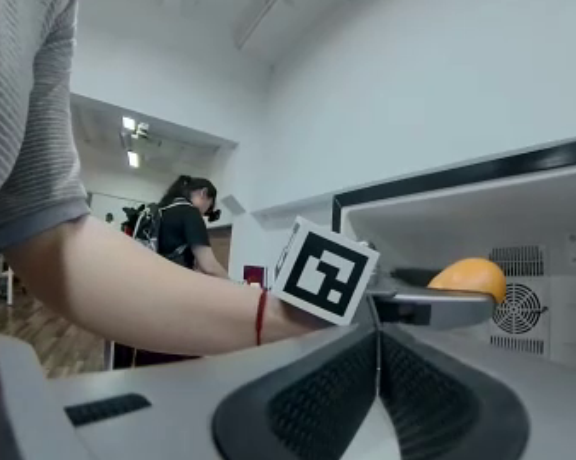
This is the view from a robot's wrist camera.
fruit pixel: <467, 278>
depth difference (the surface at <172, 166> farther than the surface at <207, 51>): 7.0 feet
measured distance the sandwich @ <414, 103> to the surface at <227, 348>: Not in frame
